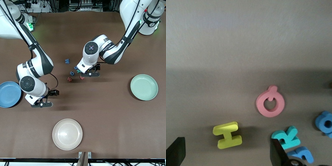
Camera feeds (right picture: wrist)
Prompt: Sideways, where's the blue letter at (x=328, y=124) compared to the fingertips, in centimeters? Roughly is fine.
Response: Right: 13 centimeters.

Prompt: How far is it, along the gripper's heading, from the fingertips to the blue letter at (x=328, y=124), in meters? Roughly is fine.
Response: 0.02 meters.

